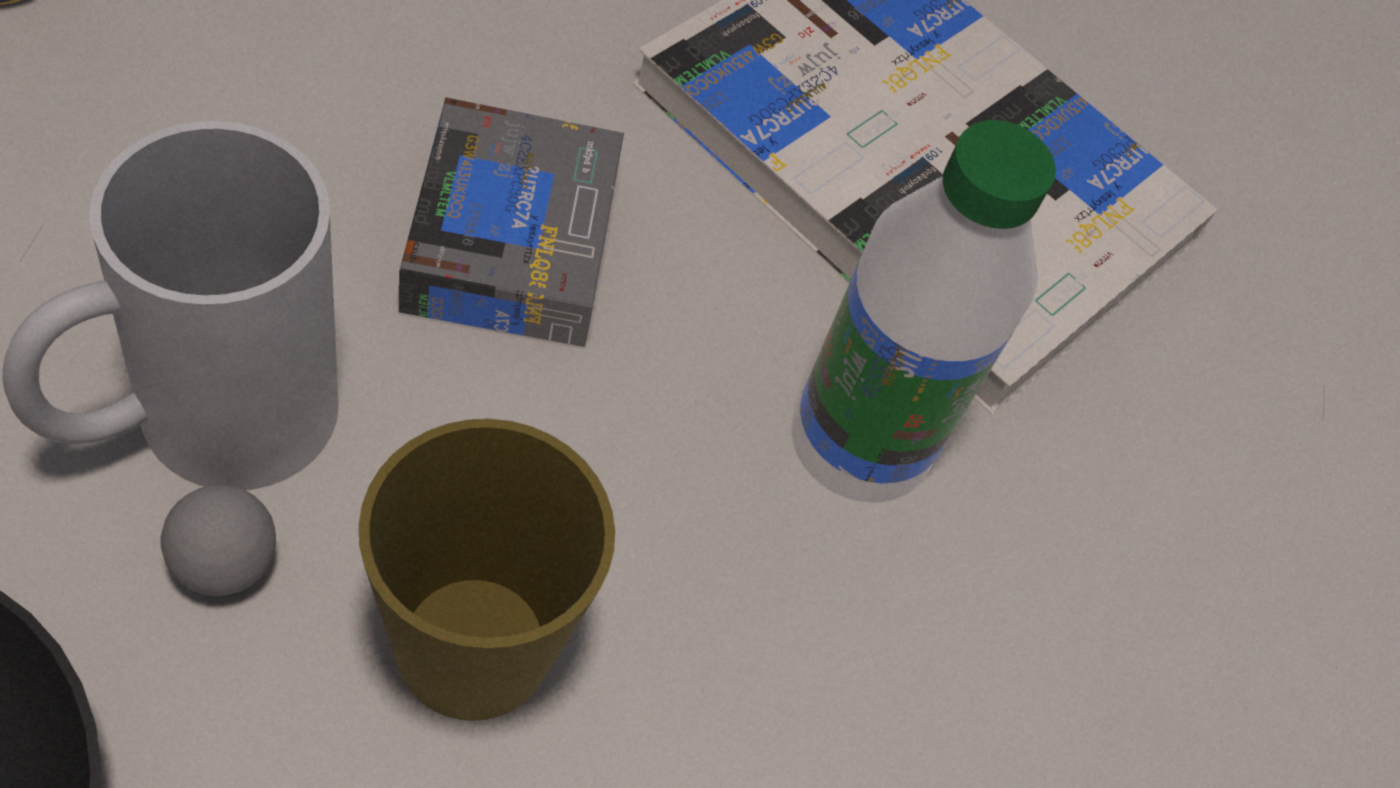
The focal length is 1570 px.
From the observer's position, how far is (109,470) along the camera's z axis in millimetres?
530

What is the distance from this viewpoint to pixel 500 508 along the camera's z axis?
19.47 inches

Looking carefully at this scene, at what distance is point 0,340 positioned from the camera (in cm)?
54.8

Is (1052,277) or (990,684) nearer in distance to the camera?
(990,684)

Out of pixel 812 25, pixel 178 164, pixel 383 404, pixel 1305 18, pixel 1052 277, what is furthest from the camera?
pixel 1305 18

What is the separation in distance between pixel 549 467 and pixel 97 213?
0.488ft

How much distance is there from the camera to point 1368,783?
549 millimetres

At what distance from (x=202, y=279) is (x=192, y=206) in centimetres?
4.0

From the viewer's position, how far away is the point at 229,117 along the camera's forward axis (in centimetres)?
61.6

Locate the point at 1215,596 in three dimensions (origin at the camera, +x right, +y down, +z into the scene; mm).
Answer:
(190, 75, 578)

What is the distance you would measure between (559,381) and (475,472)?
10.4 centimetres

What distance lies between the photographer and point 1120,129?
666 mm

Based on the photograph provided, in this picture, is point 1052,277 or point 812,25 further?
point 812,25

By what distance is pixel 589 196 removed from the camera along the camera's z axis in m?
0.590

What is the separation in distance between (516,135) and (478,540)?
0.172m

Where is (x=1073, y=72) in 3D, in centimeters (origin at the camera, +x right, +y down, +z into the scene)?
(16.9, -14.5, 71.0)

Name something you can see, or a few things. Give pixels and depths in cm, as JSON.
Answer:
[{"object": "ball", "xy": [218, 540], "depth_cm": 48.7}, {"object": "book", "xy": [892, 127], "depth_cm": 64.4}]

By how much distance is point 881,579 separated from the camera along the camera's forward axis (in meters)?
0.558
